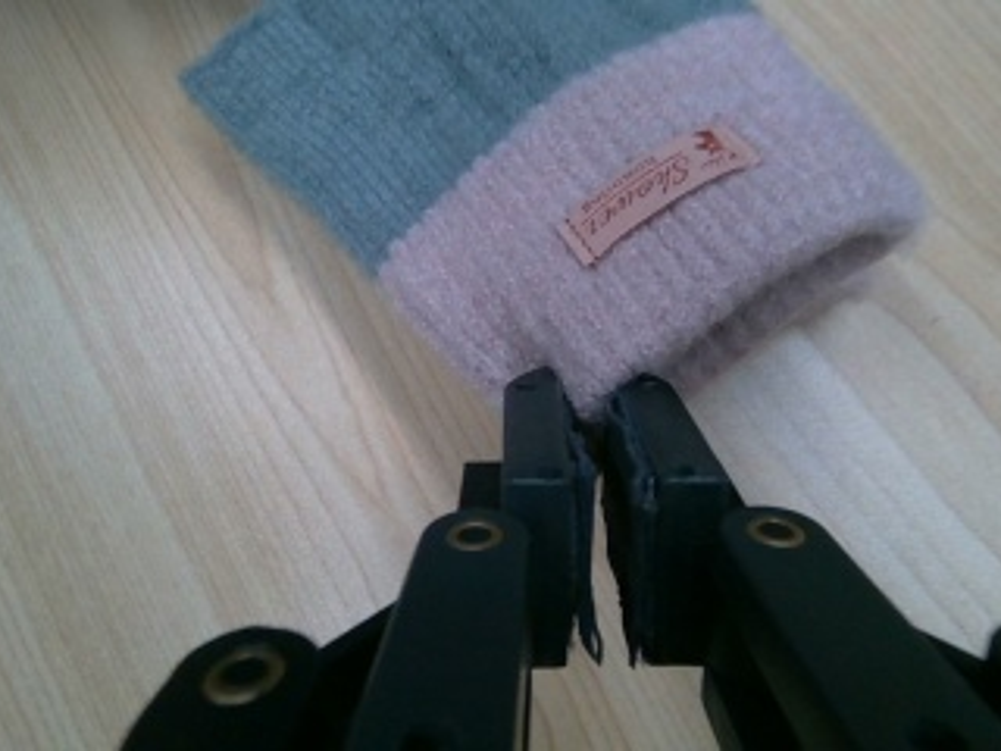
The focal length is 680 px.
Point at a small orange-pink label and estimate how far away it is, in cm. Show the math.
Position in the image: (702, 154)
Endpoints: (566, 242), (737, 137)
Apparent size = √((737 − 566)² + (242 − 137)²) = 201 px
Physical size ≈ 3.2 cm
Distance from the camera = focal length × physical size ÷ apparent size = 680 × 3.2 ÷ 201 = 10.8 cm
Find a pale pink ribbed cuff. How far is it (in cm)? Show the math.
Position in the image: (752, 245)
Endpoints: (463, 368), (828, 89)
Apparent size = √((828 − 463)² + (368 − 89)²) = 459 px
Physical size ≈ 7.8 cm
Distance from the camera = focal length × physical size ÷ apparent size = 680 × 7.8 ÷ 459 = 11.6 cm
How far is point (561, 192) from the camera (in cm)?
11.5
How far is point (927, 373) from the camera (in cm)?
14.1
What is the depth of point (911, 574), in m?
0.13
